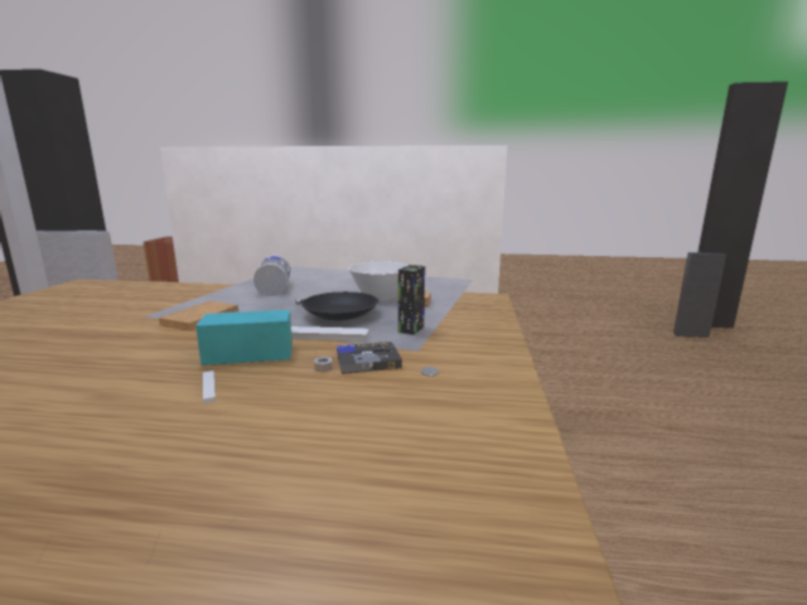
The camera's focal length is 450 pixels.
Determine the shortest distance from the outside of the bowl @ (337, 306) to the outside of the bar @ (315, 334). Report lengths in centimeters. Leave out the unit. 3
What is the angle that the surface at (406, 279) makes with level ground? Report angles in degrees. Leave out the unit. 90
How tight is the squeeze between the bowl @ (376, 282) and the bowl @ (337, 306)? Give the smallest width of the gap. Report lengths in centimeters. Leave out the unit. 2
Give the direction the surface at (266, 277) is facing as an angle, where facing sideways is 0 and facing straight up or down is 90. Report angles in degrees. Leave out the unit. 0
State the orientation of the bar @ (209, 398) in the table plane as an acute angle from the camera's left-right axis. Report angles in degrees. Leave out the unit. 67
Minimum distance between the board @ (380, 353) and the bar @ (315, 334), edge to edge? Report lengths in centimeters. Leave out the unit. 4
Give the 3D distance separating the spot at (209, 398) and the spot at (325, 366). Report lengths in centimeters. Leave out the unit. 12
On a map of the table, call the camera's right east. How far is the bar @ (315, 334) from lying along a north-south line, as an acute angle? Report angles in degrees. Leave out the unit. 85
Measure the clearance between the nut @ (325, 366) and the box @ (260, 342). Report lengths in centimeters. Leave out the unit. 4
